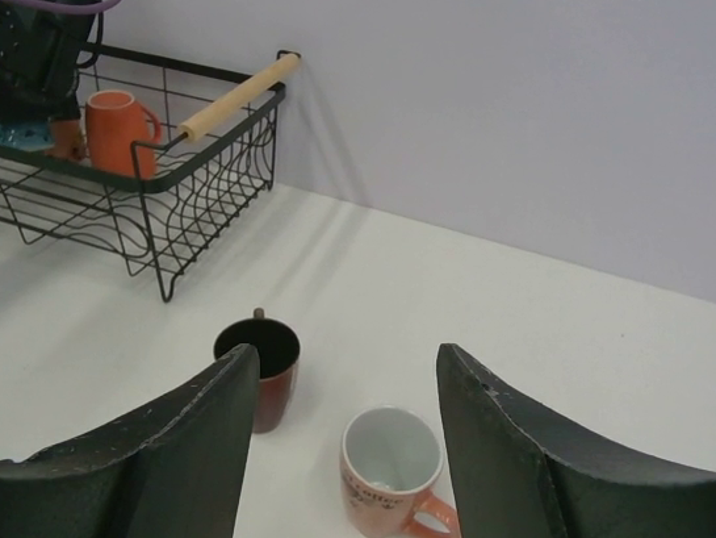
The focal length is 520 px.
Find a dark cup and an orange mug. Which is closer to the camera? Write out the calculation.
Dark cup: at (273, 338), depth ~ 43.0 cm
Orange mug: at (116, 116), depth ~ 63.5 cm
Compare the depths: 43.0 < 63.5
Closer: dark cup
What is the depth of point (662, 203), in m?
0.603
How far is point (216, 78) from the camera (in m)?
0.701
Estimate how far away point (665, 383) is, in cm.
53.4
